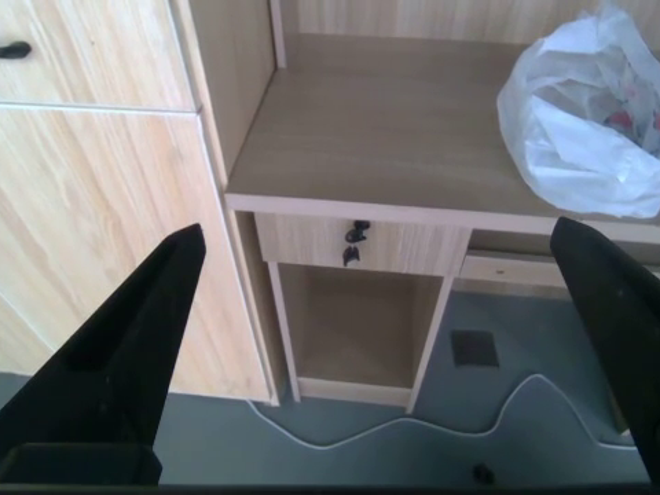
Comparing how far the spot at column 190, row 444 and the spot at column 520, row 296 are from the camera, the farther is the spot at column 520, row 296.
Along the camera's viewing axis, the spot at column 458, row 422 is 94.6cm out.
The spot at column 590, row 292 lies at roughly 11.0cm from the camera.
The range from the camera to the spot at column 473, row 392 is 98.4cm.
Of the spot at column 605, row 26 and the spot at column 118, row 50, the shallower in depth is the spot at column 118, row 50.
The spot at column 590, row 292 lies at a distance from the spot at column 458, row 422 of about 93.4cm.
